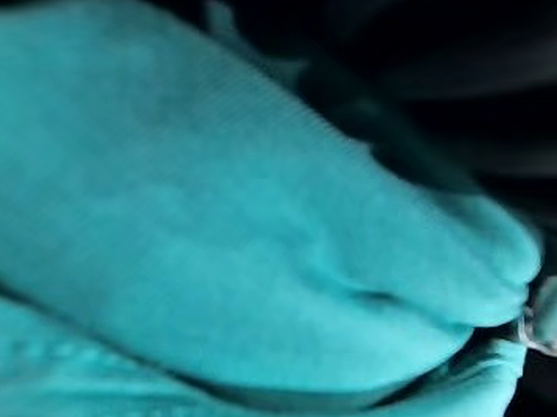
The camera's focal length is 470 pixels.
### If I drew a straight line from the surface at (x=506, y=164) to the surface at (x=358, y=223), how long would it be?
2.7 cm

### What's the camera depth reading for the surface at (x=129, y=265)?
6.5 cm

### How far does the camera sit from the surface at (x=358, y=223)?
6.9 cm

